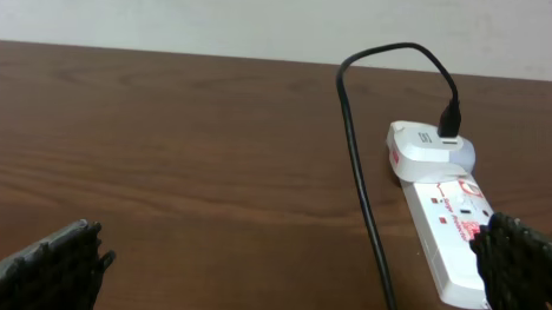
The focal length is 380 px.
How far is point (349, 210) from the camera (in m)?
0.331
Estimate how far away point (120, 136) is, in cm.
41.1
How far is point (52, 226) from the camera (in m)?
0.301
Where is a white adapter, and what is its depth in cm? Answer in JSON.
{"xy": [432, 160], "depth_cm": 32.9}
